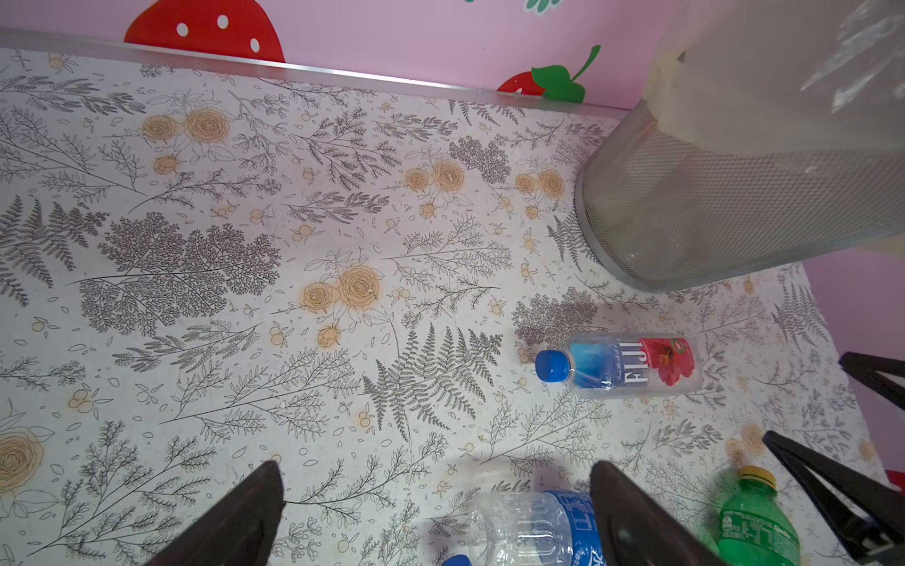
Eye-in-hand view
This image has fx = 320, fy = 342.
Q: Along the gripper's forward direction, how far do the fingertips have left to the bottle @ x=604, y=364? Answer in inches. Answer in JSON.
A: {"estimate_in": 7.1}
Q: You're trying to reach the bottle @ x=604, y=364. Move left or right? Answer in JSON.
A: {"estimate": "right"}
